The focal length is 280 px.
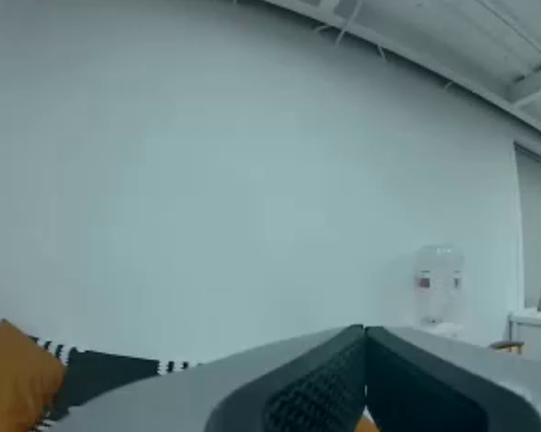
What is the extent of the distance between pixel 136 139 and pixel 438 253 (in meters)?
1.70

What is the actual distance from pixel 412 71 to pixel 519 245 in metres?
1.77

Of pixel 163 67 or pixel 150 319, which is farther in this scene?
pixel 163 67

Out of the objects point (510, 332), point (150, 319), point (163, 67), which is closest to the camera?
point (150, 319)

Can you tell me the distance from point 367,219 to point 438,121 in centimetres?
102.0

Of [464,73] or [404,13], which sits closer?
[404,13]

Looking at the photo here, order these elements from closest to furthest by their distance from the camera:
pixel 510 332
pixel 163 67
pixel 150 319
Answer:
1. pixel 150 319
2. pixel 163 67
3. pixel 510 332

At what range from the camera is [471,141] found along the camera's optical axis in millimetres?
1786

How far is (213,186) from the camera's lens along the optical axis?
1401 millimetres

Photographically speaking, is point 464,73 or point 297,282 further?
point 464,73

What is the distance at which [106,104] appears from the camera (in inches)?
53.06

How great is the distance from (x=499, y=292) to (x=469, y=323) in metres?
0.42

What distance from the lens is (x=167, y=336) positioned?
127.6 cm

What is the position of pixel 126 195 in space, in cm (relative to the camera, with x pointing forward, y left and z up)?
(132.3, 67.6, 8.6)

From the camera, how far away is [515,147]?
83.29 inches

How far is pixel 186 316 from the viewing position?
130.3 cm

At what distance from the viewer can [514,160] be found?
6.216ft

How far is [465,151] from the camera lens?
1.76 metres

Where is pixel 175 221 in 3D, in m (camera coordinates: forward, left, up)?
(1.351, 0.448, -0.028)

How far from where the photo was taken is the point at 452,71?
63.29 inches

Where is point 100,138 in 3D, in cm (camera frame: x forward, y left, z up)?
(132.7, 84.4, 35.6)

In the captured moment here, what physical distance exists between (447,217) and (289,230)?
1113mm

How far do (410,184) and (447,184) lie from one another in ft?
1.14
